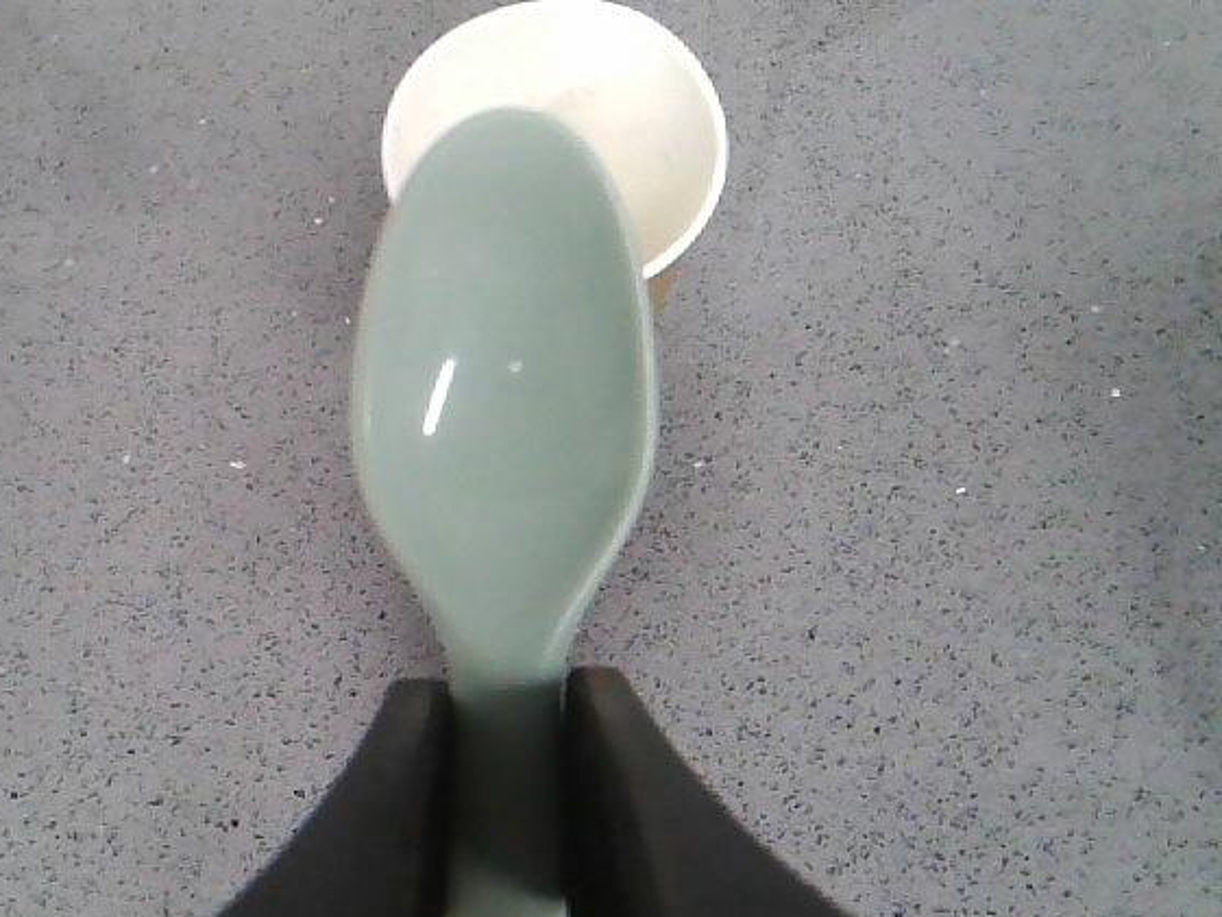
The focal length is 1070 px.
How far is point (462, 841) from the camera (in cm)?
10.8
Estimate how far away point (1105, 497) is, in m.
0.369
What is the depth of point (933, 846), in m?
0.333
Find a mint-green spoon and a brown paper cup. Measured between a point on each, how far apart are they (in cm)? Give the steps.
Mint-green spoon: at (502, 414), depth ≈ 13.6 cm
Brown paper cup: at (667, 118), depth ≈ 29.6 cm
Offset across the image ≈ 10.1 cm
Depth offset = 29.6 − 13.6 = 16.0 cm
Straight-line distance = √(offset across the image² + depth offset²) = √(10.1² + 16.0²) = 18.9 cm
